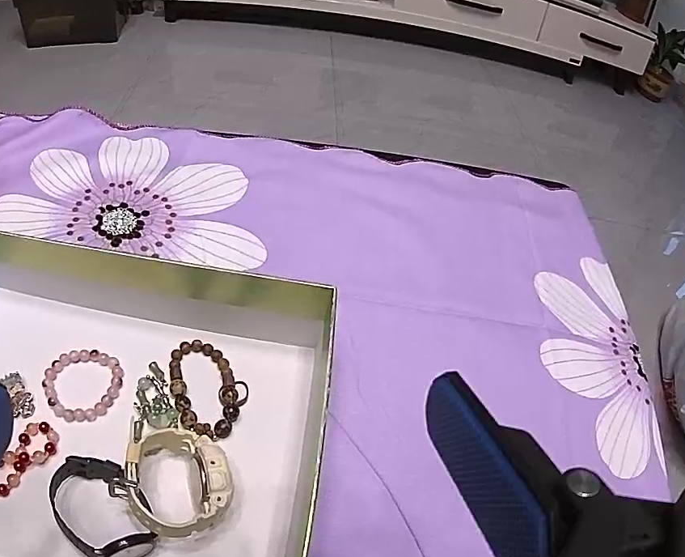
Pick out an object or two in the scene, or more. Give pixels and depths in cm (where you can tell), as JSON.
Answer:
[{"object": "pink bead bracelet", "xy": [85, 381]}, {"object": "green-rimmed box", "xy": [320, 359]}, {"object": "cream watch", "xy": [185, 478], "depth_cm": 28.3}, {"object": "black watch", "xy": [91, 502], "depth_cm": 25.6}, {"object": "red bead bracelet", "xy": [23, 460]}, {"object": "brown bead bracelet", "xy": [205, 388]}]

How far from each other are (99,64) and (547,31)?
5.499ft

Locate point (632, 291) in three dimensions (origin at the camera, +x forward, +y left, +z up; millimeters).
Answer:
(1196, -805, -52)

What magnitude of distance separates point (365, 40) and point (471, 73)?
0.425m

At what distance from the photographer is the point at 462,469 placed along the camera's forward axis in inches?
4.06

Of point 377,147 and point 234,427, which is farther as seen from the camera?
point 377,147

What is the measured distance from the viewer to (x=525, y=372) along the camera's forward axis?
38.8cm

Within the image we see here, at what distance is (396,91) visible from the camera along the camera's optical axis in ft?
5.060

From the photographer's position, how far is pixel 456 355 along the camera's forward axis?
1.268 ft

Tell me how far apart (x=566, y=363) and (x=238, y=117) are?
114.6 cm

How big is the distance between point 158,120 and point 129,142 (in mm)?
855

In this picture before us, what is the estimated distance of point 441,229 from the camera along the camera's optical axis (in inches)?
18.65

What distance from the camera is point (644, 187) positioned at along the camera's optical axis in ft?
5.028

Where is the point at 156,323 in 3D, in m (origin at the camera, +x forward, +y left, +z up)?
(0.347, 0.135, -0.034)

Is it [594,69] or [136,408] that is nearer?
[136,408]

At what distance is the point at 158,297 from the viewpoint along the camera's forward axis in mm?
323

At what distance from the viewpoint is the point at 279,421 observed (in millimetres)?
322

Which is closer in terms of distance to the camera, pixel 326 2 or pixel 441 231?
pixel 441 231
